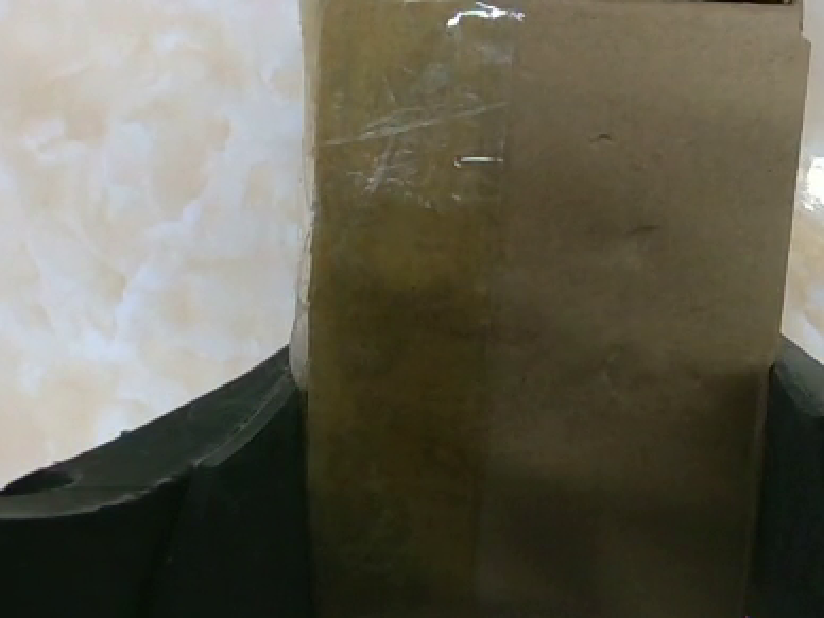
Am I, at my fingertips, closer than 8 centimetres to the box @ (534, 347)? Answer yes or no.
yes
